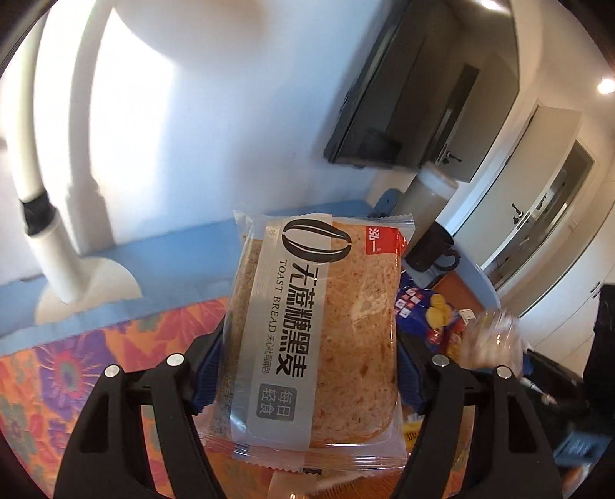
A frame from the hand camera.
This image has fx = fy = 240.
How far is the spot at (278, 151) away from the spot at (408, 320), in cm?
28.4 centimetres

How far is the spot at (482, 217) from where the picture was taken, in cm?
175.6 centimetres

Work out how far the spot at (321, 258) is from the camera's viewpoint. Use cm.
10.5 centimetres

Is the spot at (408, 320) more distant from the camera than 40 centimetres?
No

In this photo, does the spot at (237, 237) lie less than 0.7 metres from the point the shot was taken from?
Yes

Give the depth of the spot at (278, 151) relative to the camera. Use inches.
12.9 inches

